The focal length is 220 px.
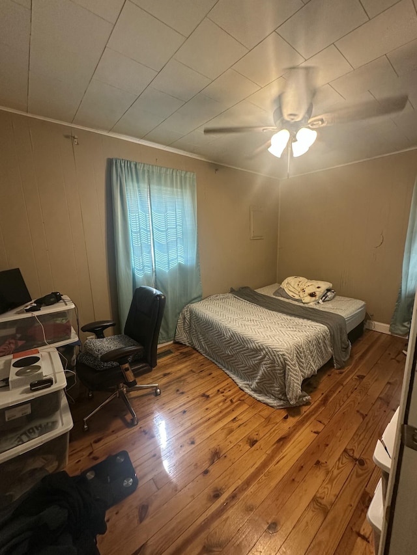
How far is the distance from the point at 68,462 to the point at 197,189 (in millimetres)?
2977

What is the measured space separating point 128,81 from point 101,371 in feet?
6.62

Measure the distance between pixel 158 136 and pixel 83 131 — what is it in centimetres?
71

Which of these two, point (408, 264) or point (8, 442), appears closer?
point (8, 442)

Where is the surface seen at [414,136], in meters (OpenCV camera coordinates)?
(2.21, -1.51, 2.33)

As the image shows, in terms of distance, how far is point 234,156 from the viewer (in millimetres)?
2850

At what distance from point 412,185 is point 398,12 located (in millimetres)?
2317

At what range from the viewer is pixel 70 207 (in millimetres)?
2092

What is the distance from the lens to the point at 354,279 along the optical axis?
3264 mm

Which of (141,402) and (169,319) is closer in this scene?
(141,402)

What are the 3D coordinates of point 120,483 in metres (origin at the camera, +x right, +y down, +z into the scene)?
(-0.52, 1.21, 1.28)

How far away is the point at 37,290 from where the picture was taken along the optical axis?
200 centimetres

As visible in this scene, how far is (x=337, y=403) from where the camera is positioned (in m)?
1.87

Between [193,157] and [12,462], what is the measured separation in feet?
10.6

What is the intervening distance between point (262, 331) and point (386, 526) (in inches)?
60.9

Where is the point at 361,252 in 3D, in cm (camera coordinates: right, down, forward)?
(222, -36, 315)

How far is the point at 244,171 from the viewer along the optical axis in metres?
3.44

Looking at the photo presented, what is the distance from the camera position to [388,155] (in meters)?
2.79

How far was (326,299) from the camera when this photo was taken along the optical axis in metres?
3.11

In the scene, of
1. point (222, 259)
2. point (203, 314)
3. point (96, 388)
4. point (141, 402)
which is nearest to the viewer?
point (96, 388)

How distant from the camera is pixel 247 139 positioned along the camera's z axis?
232 centimetres

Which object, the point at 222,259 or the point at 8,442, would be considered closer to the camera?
the point at 8,442

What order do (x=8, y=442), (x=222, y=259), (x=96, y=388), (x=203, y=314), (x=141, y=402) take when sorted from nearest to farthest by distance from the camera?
(x=8, y=442) → (x=96, y=388) → (x=141, y=402) → (x=203, y=314) → (x=222, y=259)
